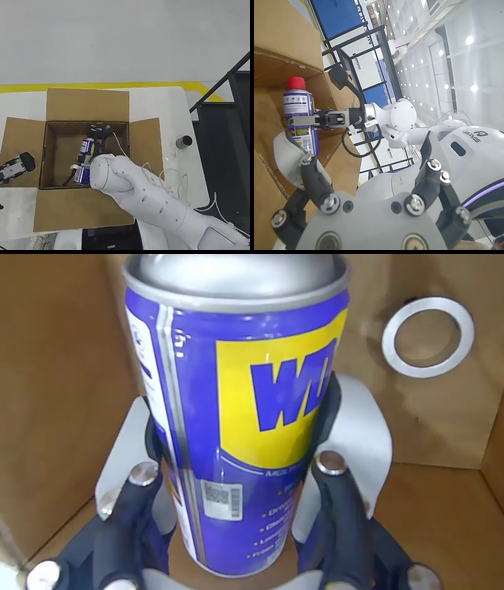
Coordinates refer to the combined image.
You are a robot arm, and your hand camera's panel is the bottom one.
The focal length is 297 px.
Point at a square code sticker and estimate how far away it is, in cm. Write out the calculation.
Position in the image: (222, 499)
Edge pixels: (202, 500), (242, 500)
Span in the image = 242 - 202 = 40 px
Actual span ≈ 1.4 cm
Distance = focal length · actual span / span in the image = 297 · 1.4 / 40 = 10.4 cm
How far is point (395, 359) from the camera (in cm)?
18.6
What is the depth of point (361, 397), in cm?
9.4
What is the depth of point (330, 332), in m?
0.074
